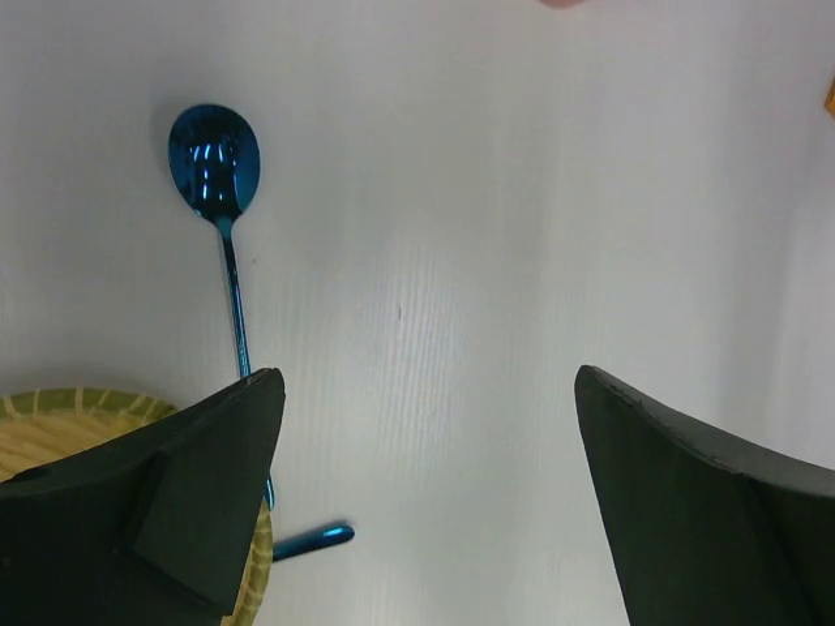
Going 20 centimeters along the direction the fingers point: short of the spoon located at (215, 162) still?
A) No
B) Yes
A
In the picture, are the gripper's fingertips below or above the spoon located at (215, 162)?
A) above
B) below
B
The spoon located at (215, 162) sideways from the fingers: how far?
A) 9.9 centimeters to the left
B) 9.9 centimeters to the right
A
